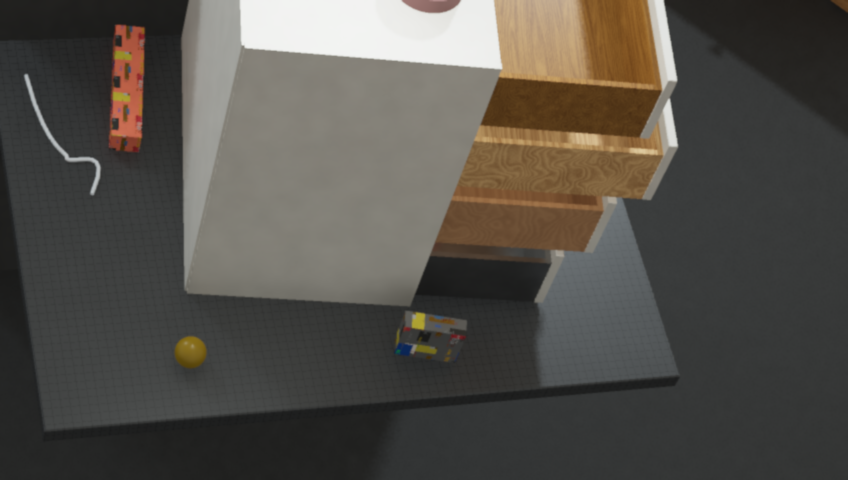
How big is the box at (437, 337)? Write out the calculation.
Physical size ≈ 9.3 cm
Endpoints: (397, 331), (463, 342)
Apparent size = √((463 − 397)² + (342 − 331)²) = 67 px
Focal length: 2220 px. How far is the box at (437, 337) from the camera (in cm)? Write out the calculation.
Depth = focal length × physical size ÷ apparent size = 2220 × 9.3 ÷ 67 = 308.1 cm
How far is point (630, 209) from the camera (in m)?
4.299
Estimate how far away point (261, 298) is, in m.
3.095
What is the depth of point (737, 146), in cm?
445.0
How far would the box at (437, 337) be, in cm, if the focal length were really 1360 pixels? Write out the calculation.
Depth = focal length × physical size ÷ apparent size = 1360 × 9.3 ÷ 67 = 188.8 cm
